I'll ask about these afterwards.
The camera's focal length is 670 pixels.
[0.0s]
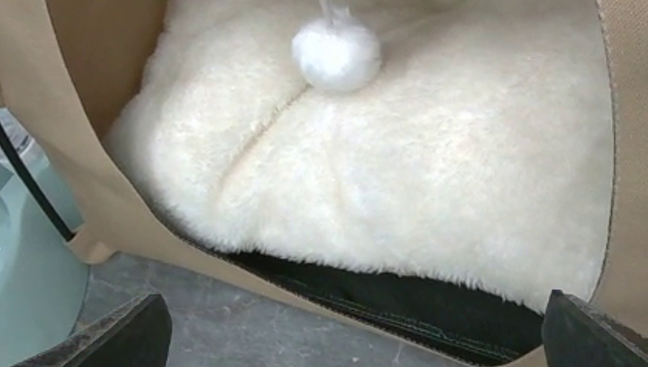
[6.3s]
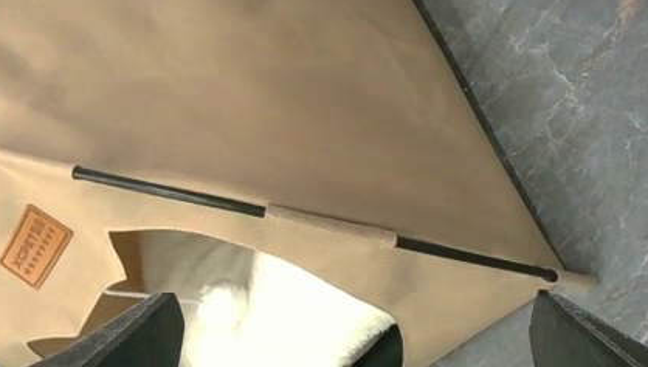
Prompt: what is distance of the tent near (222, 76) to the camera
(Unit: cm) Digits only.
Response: 45.3

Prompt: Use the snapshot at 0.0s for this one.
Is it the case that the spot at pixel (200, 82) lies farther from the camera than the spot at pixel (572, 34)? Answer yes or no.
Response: Yes

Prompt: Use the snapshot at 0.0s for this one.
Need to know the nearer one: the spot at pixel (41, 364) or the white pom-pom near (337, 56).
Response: spot at pixel (41, 364)

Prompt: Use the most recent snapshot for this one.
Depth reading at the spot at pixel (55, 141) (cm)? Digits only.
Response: 38.6

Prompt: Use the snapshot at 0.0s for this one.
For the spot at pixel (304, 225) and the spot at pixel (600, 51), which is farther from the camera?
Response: spot at pixel (304, 225)

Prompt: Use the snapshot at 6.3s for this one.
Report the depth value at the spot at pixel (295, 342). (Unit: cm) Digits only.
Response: 48.5

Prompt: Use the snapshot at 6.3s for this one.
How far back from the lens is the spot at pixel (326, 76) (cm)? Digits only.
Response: 46.8

